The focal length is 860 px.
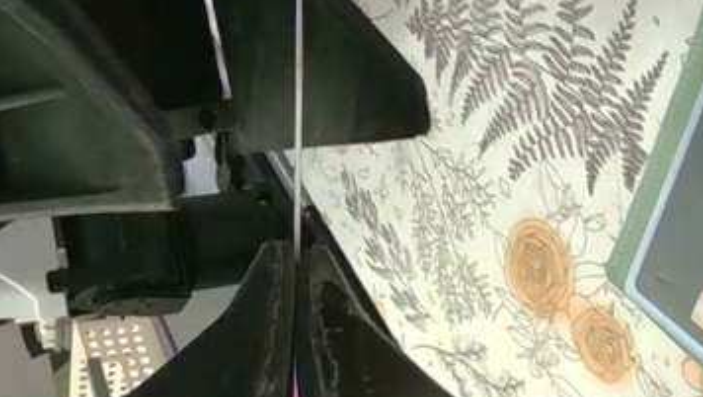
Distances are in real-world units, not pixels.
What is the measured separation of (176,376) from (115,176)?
0.251 feet

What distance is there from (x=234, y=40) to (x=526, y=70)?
0.485ft

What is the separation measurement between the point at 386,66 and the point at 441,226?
0.23 meters

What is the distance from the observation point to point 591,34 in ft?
1.00

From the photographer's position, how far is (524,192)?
1.141 feet

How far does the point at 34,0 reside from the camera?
15.7 cm

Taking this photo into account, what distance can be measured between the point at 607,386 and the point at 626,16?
0.13m

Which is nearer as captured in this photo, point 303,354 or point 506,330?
point 303,354

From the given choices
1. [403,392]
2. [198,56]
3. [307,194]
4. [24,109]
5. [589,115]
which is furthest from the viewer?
[307,194]

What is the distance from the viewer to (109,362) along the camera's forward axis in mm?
860

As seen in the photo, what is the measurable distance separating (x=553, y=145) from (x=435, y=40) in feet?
0.29

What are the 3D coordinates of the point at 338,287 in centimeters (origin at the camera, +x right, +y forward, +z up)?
(-0.2, 11.8, -1.2)

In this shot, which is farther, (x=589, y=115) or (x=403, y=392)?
(x=589, y=115)

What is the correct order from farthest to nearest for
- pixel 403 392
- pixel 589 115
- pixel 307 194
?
pixel 307 194
pixel 589 115
pixel 403 392

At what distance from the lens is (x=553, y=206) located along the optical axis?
1.096 feet

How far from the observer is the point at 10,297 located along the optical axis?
0.48 m

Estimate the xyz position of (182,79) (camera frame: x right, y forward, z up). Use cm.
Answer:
(-4.7, 23.4, 3.3)

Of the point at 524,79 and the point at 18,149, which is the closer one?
the point at 18,149

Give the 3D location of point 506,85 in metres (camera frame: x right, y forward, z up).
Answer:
(0.063, 0.350, 0.046)

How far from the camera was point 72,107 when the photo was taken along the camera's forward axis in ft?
0.53

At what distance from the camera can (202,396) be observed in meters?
0.08

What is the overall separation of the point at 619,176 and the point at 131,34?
17.4 centimetres

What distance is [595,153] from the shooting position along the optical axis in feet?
1.02
